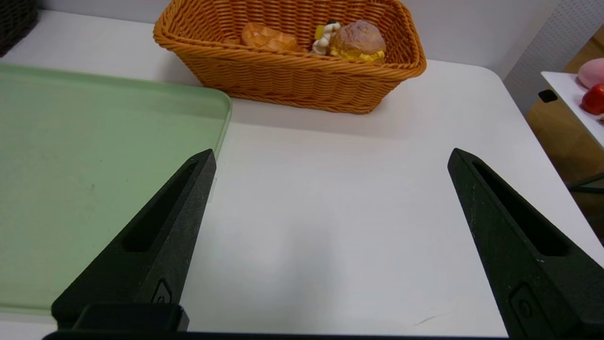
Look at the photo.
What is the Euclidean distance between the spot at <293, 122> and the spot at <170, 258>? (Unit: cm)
31.1cm.

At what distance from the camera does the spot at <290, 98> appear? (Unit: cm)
38.5cm.

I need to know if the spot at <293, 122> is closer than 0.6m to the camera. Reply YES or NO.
YES.

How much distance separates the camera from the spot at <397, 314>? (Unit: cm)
24.3cm.

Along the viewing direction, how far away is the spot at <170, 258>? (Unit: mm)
84mm.

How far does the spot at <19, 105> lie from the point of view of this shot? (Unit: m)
0.344m.

